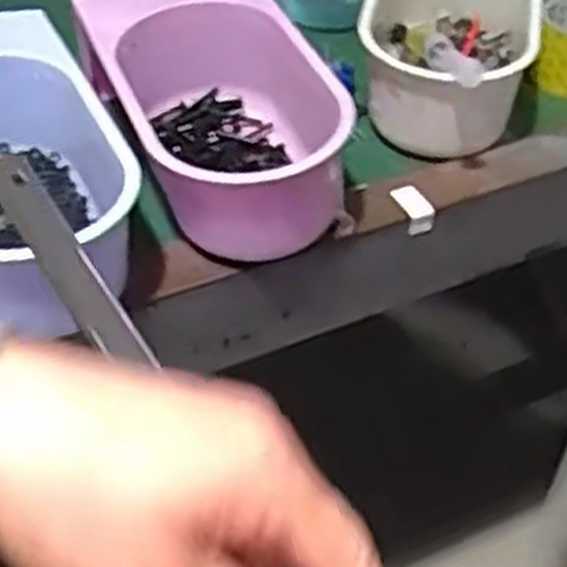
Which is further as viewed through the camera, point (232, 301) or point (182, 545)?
point (232, 301)

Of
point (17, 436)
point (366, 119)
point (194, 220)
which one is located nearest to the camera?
point (17, 436)

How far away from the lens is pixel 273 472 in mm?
283

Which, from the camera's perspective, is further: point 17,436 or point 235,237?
point 235,237

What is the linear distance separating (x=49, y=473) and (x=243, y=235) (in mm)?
409

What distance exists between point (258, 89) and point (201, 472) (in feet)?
1.817

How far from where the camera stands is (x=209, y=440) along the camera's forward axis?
0.938 ft

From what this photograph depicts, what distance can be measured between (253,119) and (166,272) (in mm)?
140

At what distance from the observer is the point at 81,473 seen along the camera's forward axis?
27.5 centimetres

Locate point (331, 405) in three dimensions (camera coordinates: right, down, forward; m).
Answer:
(0.039, 0.097, 0.829)

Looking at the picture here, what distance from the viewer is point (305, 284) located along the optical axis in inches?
28.79

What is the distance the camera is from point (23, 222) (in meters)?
0.494

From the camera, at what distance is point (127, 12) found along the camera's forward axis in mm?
757

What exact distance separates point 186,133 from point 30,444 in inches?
20.23

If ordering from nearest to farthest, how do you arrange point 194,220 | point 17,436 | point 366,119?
point 17,436, point 194,220, point 366,119

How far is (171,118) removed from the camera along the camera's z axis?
0.781m

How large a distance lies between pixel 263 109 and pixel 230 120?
1.07 inches

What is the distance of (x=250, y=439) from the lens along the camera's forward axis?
0.288 meters

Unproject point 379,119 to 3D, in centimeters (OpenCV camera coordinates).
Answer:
(7.6, -13.0, 80.3)

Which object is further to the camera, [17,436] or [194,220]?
[194,220]

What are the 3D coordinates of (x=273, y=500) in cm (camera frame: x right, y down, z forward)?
(-0.2, 5.9, 28.2)

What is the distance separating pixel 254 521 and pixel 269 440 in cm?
2.2

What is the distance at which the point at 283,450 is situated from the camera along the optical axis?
0.950ft
